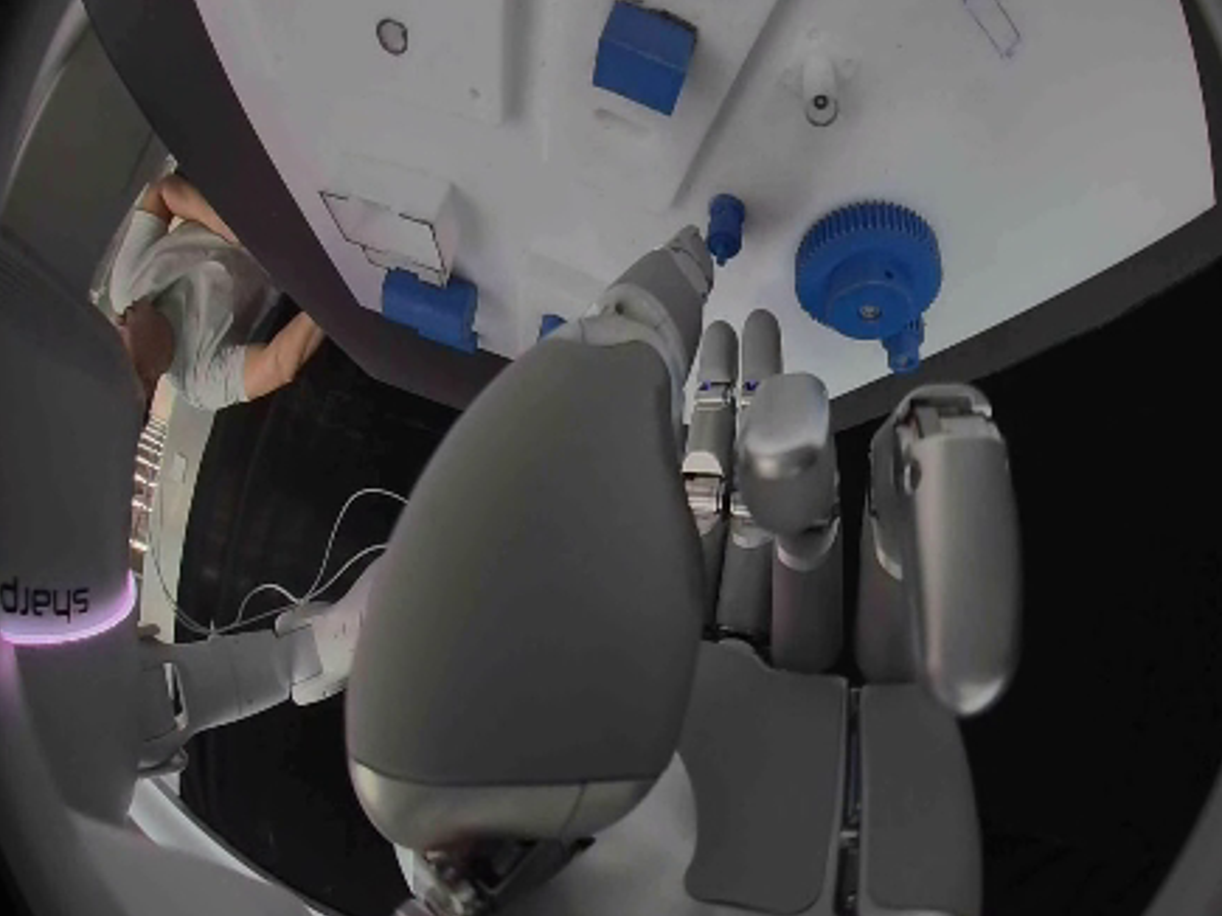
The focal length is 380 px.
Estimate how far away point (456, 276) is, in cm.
22.4
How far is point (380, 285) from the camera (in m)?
0.252
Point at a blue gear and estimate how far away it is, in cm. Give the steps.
Location: (863, 271)
Endpoints: (848, 336), (888, 204)
Apparent span = sqrt((888 - 848)^2 + (336 - 204)^2) = 138 px
Real span: about 4.7 cm
Distance = focal length * real span / apparent span = 380 * 4.7 / 138 = 12.9 cm
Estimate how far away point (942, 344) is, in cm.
16.0
